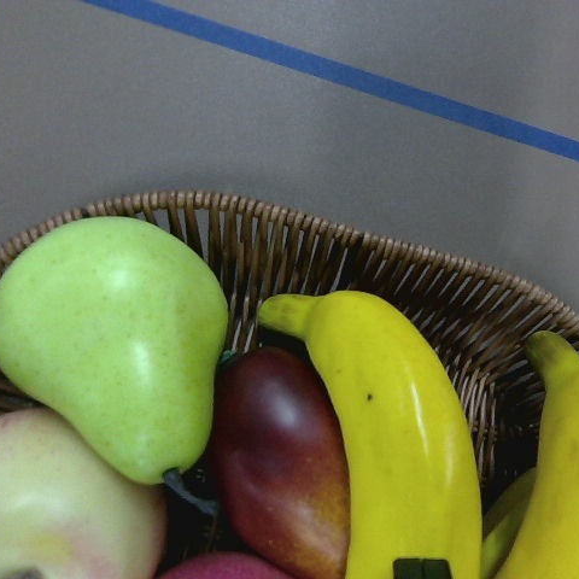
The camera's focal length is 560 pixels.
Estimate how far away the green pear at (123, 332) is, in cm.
17.8
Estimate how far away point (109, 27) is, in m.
0.25
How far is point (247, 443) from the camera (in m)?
0.18
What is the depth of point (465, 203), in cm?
27.5
